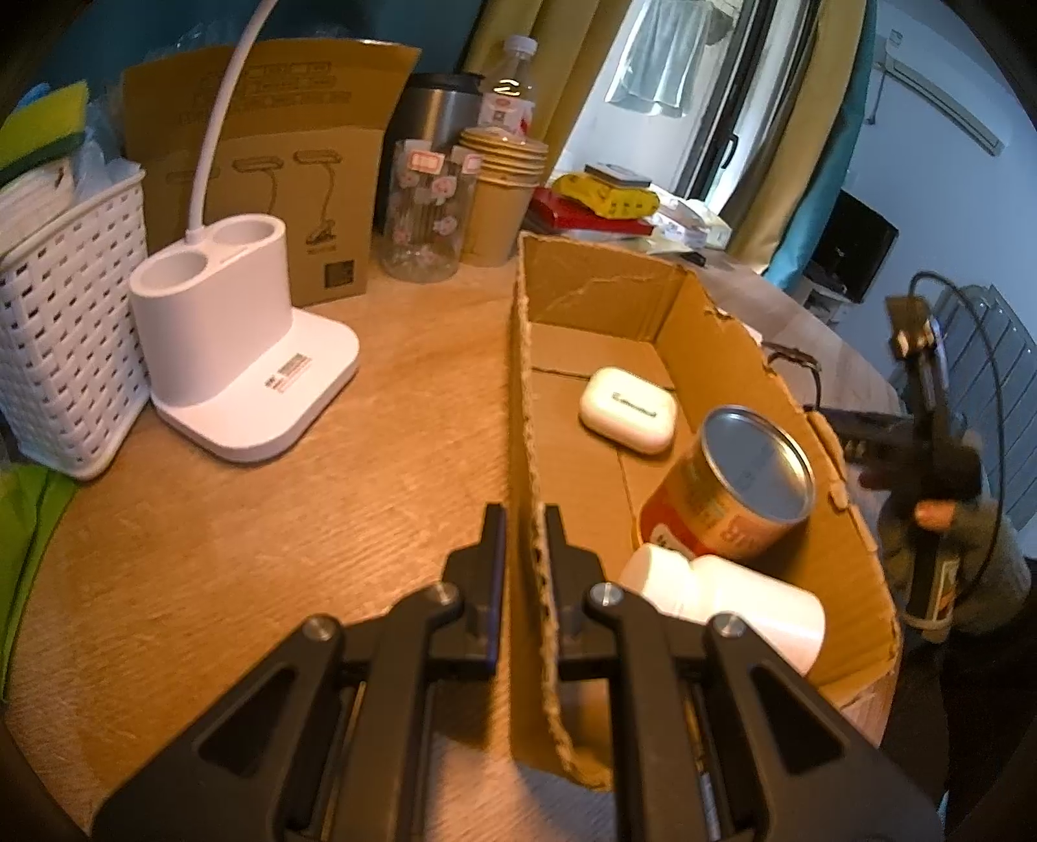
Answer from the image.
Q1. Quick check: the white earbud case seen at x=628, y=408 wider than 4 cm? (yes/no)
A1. yes

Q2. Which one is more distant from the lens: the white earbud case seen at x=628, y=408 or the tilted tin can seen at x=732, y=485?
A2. I'd go with the white earbud case.

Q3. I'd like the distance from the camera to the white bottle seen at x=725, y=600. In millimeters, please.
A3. Close to 97 mm.

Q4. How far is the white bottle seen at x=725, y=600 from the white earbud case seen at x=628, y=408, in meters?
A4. I get 0.116 m.

